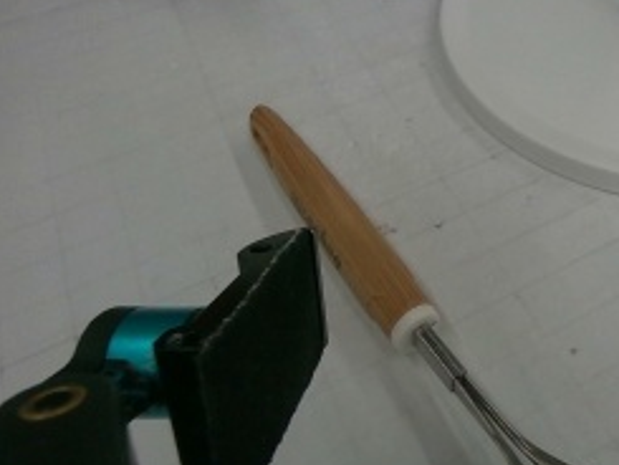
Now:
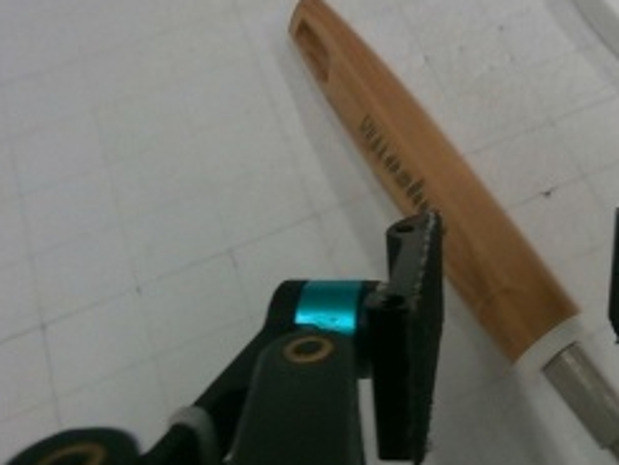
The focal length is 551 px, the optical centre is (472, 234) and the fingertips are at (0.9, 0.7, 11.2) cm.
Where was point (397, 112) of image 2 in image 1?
[308, 181]
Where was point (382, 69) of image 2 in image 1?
[304, 153]
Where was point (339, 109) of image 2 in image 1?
[280, 181]
